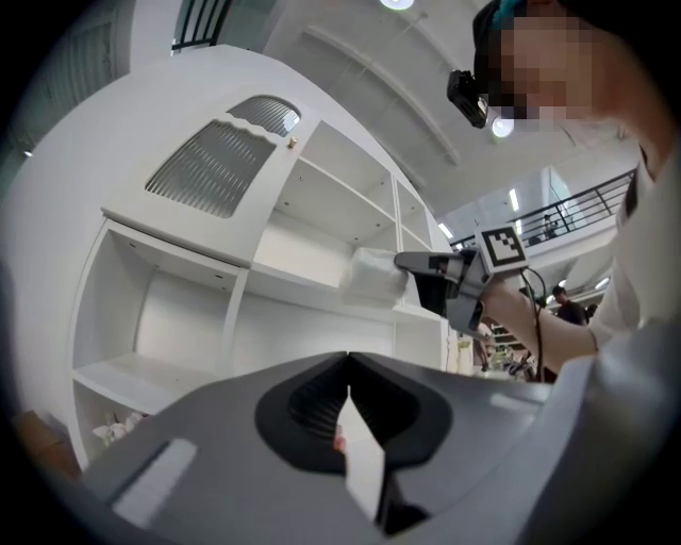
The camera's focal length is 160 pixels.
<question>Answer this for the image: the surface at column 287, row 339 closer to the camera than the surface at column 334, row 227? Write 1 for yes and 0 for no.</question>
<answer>1</answer>
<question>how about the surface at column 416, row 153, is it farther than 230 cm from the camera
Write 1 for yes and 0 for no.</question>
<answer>1</answer>
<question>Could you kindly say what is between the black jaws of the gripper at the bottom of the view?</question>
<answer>A thin white piece with a reddish mark</answer>
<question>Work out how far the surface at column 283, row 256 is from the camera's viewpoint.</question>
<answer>53.4 cm</answer>
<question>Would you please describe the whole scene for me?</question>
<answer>A person wearing a head-mounted device is using a hand-held gripper in front of a white cabinet with mostly empty shelves. The gripper is holding a pale, translucent item, and another gripper fills the bottom of the view. Behind them is a bright indoor space with ceiling lights and a railing.</answer>
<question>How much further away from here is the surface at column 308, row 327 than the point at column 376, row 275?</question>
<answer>26.4 cm</answer>
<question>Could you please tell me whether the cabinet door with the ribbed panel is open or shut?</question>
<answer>The cabinet door with the ribbed panel appears to be shut.</answer>
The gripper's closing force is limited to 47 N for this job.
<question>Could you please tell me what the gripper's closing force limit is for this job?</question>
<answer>The gripper's closing force limit is 47 N.</answer>
